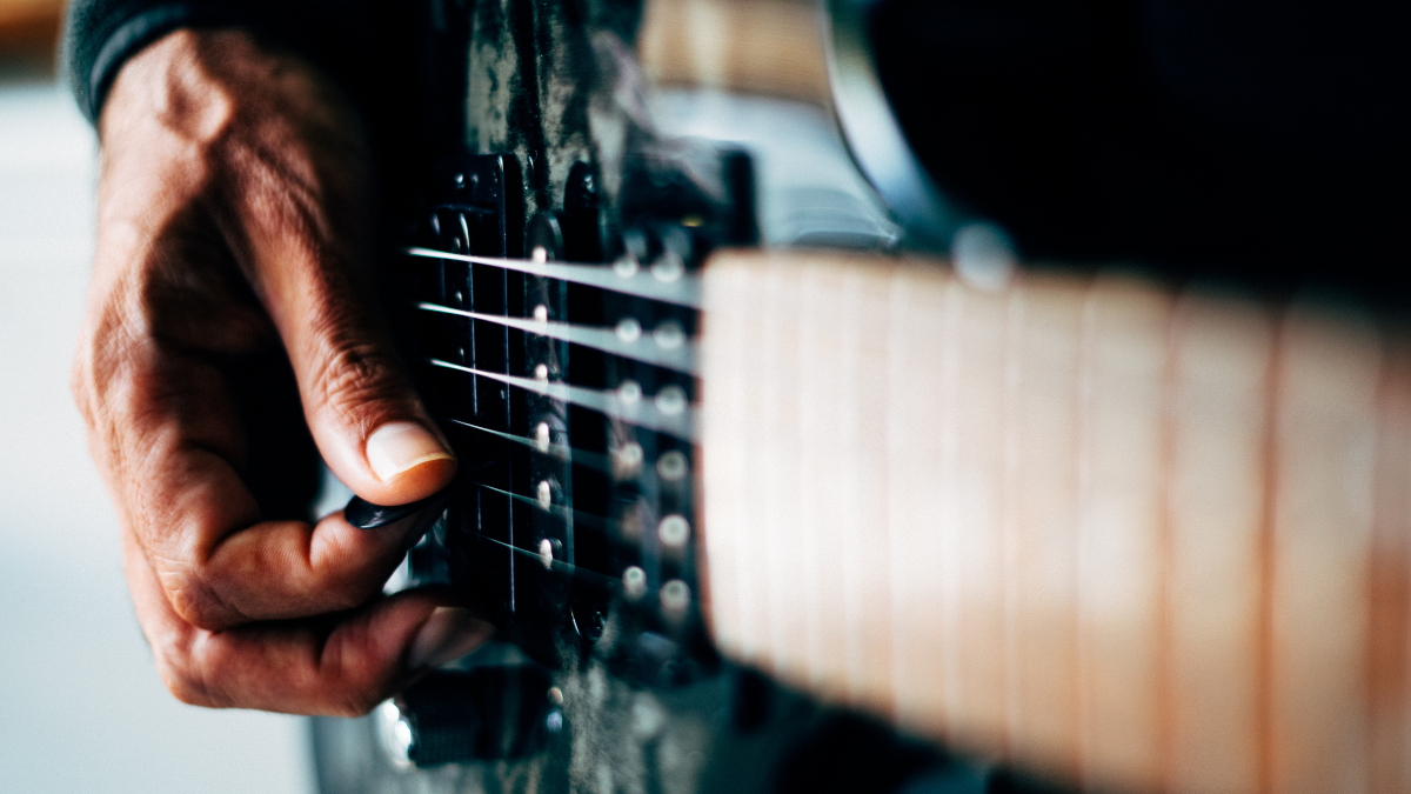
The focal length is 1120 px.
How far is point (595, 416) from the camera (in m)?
0.18
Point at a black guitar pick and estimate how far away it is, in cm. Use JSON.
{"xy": [382, 512], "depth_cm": 19.4}
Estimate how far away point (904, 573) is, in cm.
14.9
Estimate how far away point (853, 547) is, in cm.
15.5
